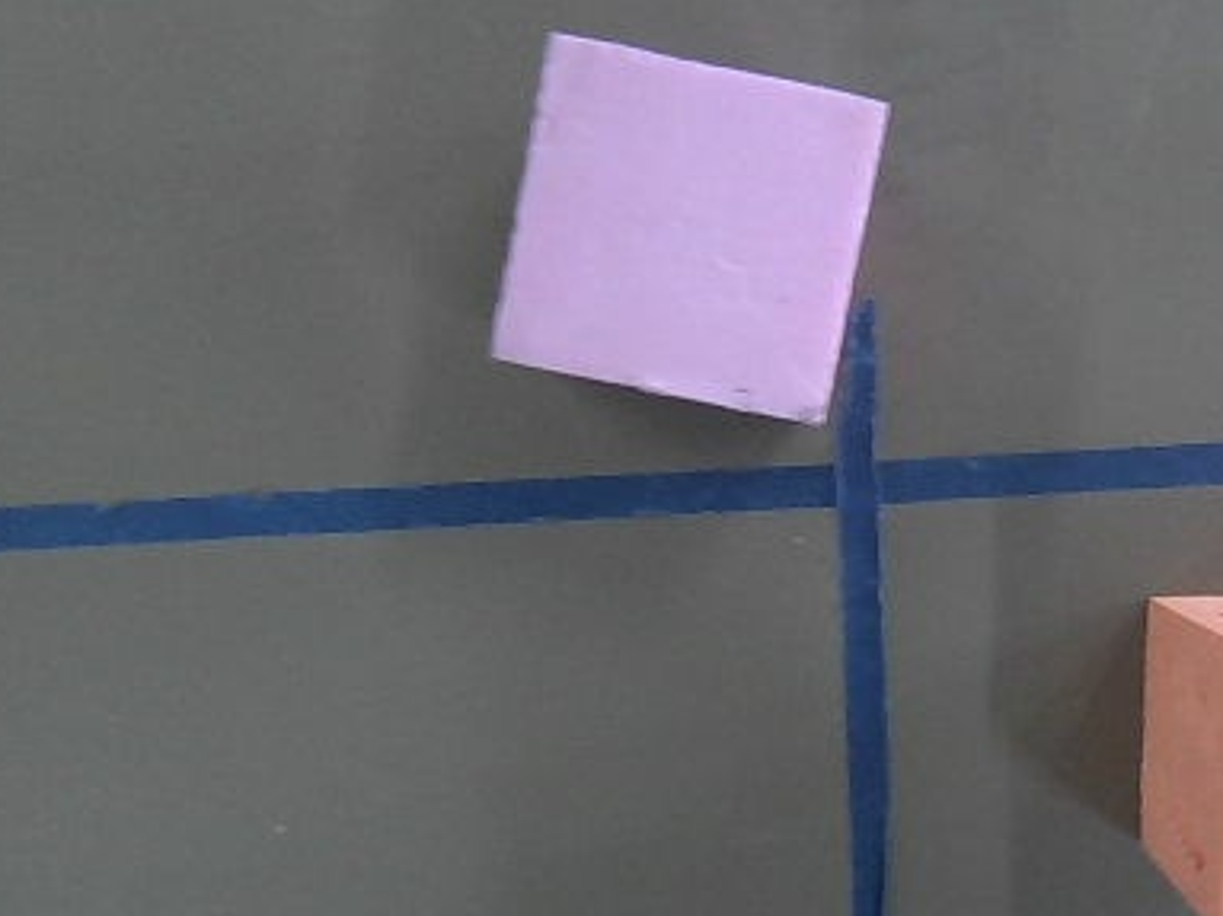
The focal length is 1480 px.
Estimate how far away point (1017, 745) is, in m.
0.34
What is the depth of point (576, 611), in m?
0.33
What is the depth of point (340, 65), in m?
0.32
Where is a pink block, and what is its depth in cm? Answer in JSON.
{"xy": [691, 199], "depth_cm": 26.5}
